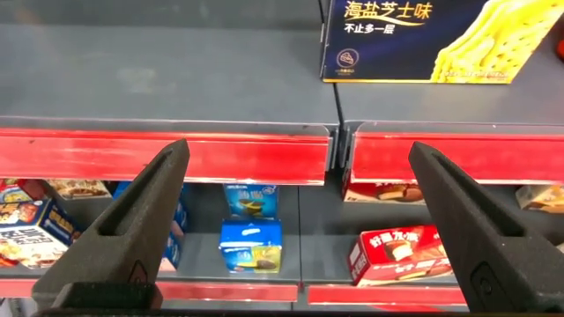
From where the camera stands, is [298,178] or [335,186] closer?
[298,178]

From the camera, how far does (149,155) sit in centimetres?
22.6

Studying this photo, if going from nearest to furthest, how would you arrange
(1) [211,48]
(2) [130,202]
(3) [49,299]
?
(3) [49,299] < (2) [130,202] < (1) [211,48]

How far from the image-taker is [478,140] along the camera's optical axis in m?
0.22

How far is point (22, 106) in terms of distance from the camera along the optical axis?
0.23 meters

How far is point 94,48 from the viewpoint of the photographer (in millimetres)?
281

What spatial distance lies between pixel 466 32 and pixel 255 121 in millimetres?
175

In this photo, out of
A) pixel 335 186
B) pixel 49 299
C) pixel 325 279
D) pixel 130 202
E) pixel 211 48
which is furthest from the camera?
pixel 335 186

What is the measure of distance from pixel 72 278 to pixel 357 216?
63.1cm

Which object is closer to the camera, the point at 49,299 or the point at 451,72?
the point at 49,299

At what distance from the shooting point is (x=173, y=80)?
0.25 m

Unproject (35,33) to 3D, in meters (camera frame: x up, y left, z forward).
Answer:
(0.127, 0.251, 0.293)

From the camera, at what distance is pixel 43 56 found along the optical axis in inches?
10.66

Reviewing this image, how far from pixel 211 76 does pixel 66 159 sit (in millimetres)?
136

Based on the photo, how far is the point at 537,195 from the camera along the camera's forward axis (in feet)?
2.11

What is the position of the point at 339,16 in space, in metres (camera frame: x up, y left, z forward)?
(0.104, -0.044, 0.210)

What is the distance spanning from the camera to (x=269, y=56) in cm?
27.8

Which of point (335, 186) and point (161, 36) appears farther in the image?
point (335, 186)

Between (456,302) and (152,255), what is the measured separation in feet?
2.23

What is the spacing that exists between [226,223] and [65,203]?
419 millimetres

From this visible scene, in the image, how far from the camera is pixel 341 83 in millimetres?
254

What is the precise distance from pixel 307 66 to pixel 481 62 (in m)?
0.15

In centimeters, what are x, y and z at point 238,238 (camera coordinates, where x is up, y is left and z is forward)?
(-13.4, 7.0, 47.8)
